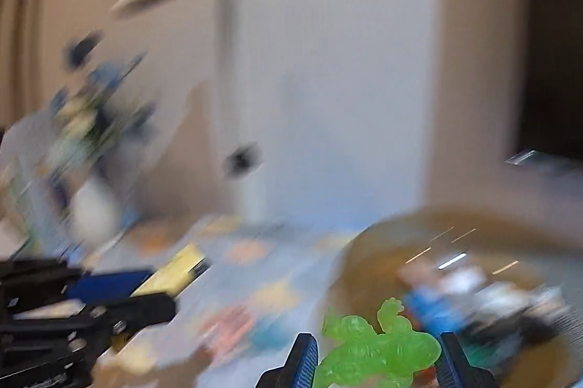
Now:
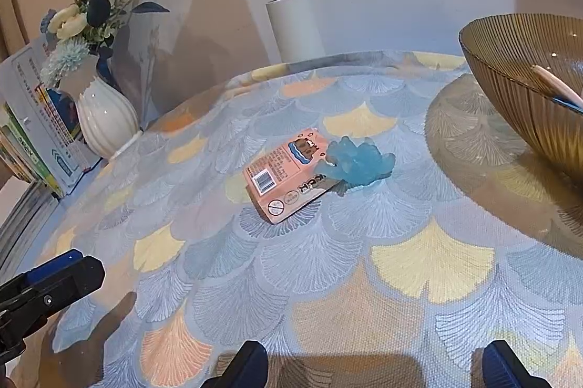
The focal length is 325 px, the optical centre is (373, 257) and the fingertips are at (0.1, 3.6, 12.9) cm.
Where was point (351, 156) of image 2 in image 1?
[266, 333]
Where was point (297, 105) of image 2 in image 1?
[240, 270]
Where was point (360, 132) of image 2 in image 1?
[280, 303]
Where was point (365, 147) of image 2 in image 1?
[281, 321]
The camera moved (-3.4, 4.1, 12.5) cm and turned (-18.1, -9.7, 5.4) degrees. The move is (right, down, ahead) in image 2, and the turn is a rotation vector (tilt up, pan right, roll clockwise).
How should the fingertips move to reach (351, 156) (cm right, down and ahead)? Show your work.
Same point in image 1: (266, 333)
Lens distortion: too large to triangulate
Depth by eye ≈ 17.6 cm
Right of the camera ≈ -1.2 cm
Down from the camera ≈ -5.7 cm
Offset = (right, down, depth) − fingertips = (-1.2, -5.7, 17.6) − (0.1, 3.6, 12.9) = (-1.3, -9.3, 4.7) cm
Between the fingers? no
